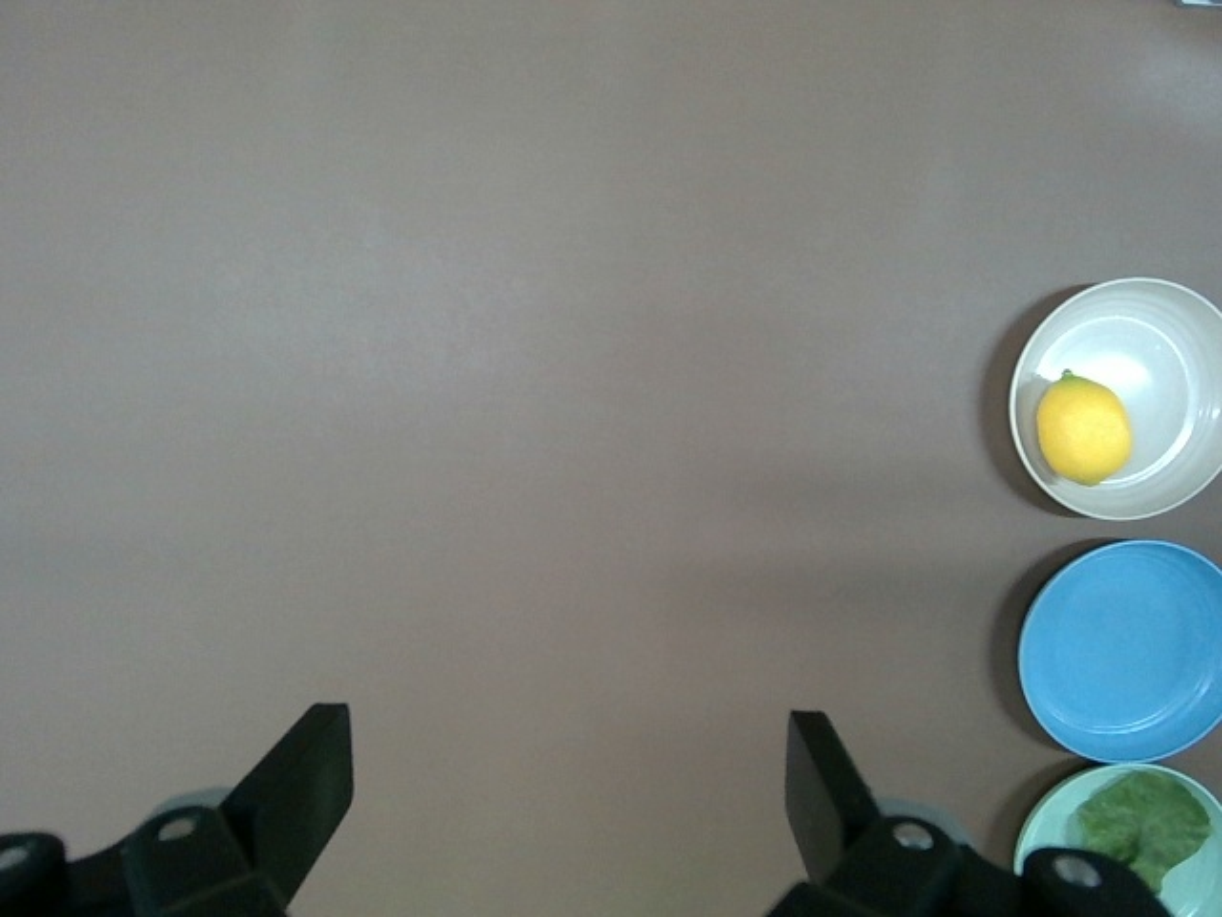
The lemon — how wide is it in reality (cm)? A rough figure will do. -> Approximately 7 cm.
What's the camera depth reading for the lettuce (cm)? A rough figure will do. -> Approximately 65 cm.
